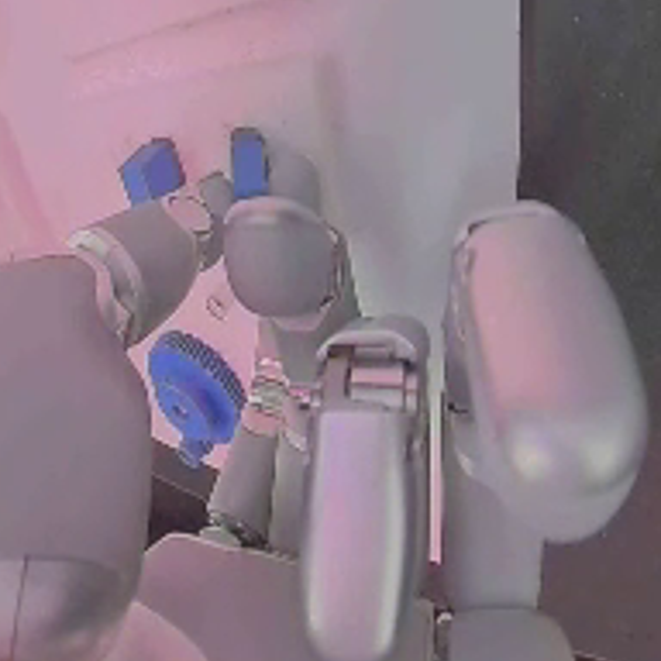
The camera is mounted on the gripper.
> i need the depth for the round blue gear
23.2 centimeters
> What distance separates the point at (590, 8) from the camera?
9.7 centimeters
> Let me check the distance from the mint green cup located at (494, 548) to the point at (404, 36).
I don't see any mint green cup in this image.
